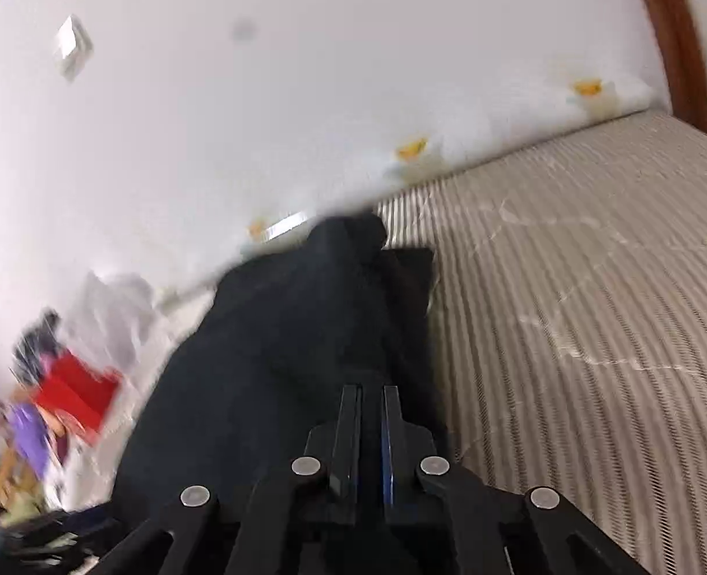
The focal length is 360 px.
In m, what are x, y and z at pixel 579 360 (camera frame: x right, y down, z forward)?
(0.129, 0.040, 0.173)

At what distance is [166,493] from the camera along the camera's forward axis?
153 millimetres

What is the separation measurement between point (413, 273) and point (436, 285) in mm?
23

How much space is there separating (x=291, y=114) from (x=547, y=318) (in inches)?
16.26

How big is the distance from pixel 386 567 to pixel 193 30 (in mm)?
567

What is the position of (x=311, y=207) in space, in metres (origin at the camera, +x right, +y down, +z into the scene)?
(-0.060, -0.113, 0.496)

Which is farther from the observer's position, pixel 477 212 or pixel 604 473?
pixel 477 212

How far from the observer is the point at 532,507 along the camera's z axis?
0.058m

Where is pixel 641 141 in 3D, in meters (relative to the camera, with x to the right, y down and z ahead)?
(0.314, -0.169, 0.277)

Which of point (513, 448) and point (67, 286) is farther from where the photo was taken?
point (67, 286)

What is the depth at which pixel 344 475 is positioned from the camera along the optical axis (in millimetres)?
74

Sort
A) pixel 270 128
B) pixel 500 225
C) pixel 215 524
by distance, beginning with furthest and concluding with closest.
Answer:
pixel 270 128 > pixel 500 225 > pixel 215 524

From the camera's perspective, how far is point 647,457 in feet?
0.369

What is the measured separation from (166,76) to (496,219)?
0.489 meters

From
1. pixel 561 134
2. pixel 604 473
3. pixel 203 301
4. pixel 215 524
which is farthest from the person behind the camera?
pixel 203 301

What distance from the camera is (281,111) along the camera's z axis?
450 millimetres

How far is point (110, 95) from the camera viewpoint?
1.393 feet

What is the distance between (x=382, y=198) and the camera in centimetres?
45.9

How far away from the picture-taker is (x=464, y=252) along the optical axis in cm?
30.5

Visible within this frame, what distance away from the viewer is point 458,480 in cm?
6.9

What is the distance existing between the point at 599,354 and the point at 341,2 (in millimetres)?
451

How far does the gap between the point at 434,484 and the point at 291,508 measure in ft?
0.103

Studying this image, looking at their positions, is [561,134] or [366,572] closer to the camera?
[366,572]
